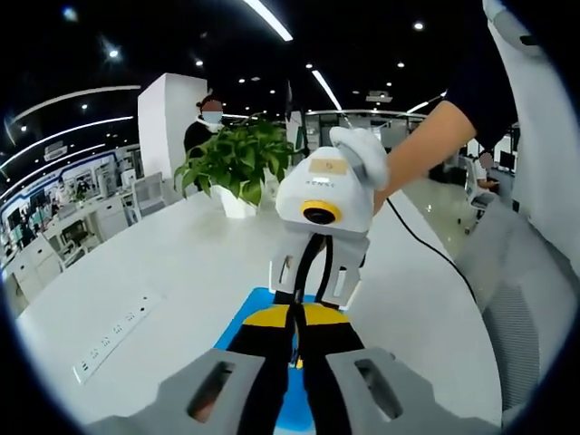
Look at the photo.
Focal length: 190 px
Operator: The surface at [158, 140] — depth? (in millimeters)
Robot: It's 2348 mm away.
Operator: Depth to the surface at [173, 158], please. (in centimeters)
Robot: 248.2 cm.
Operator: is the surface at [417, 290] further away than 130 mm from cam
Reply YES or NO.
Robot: YES
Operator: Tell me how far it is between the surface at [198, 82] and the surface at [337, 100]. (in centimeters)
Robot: My estimate is 401.8 cm.
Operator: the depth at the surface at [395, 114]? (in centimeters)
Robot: Depth: 474.5 cm.
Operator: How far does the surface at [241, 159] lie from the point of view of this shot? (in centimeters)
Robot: It's about 47.5 cm away.
